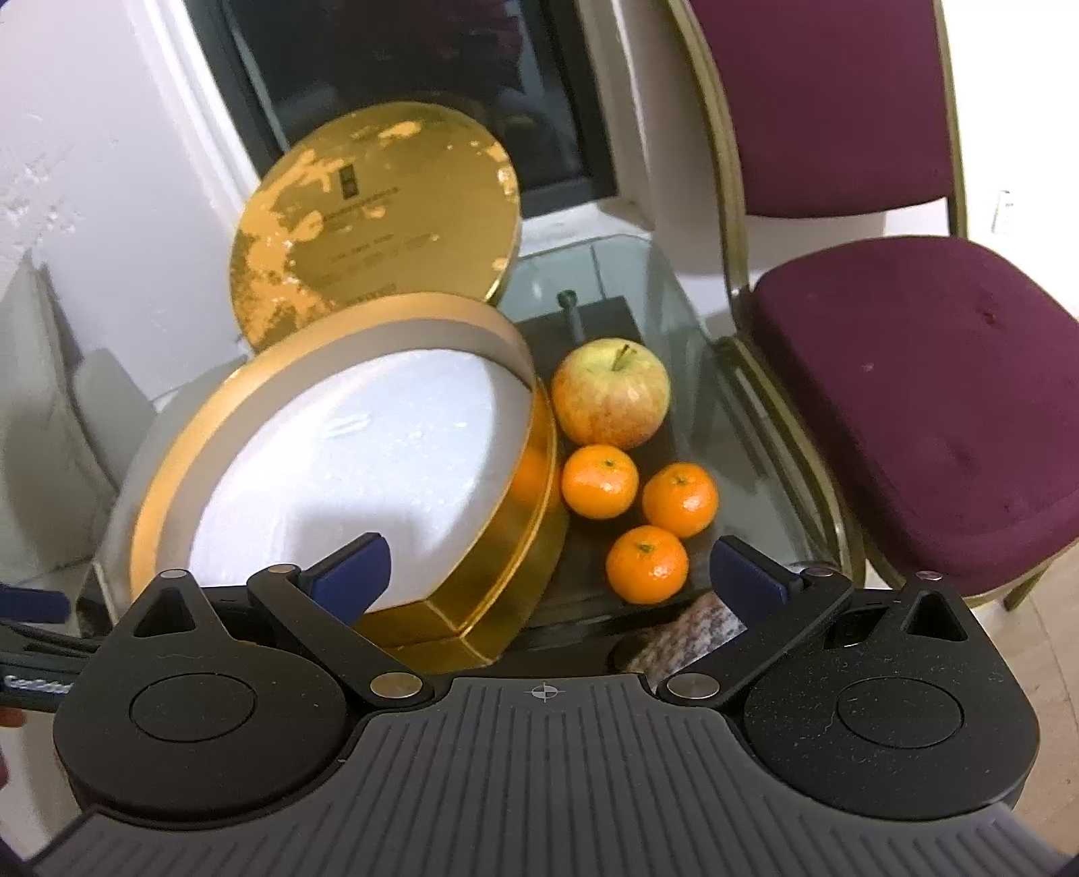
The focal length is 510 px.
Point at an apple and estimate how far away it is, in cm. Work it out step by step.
Pixel: (612, 388)
Endpoints: (551, 387), (669, 398)
Apparent size = sqrt((669 - 551)^2 + (398 - 387)^2) = 119 px
Physical size ≈ 7.6 cm
Distance from the camera = focal length * physical size / apparent size = 510 * 7.6 / 119 = 32.6 cm
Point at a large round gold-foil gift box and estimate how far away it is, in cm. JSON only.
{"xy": [462, 625], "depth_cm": 22.8}
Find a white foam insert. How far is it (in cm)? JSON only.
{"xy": [406, 446], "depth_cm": 37.4}
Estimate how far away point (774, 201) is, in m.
0.45
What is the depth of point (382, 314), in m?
0.44
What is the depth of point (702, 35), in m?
0.37
